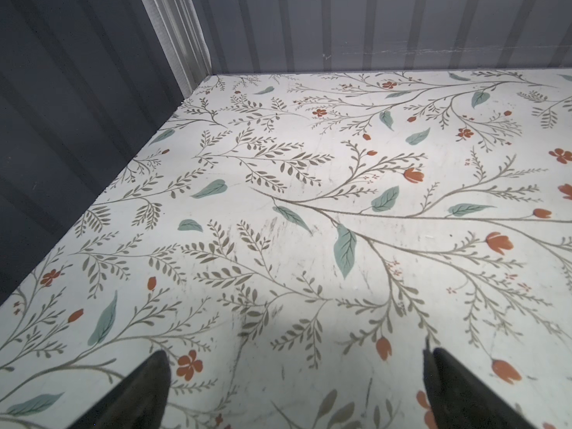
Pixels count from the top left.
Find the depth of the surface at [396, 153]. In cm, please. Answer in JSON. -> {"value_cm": 22.9}
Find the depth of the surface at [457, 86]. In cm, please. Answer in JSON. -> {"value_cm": 27.9}
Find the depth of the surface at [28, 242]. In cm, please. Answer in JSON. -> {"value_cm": 25.0}
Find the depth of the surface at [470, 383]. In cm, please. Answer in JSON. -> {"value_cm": 7.1}
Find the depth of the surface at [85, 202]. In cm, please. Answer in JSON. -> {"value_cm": 29.6}
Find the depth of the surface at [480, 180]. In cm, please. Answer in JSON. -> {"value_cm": 19.5}
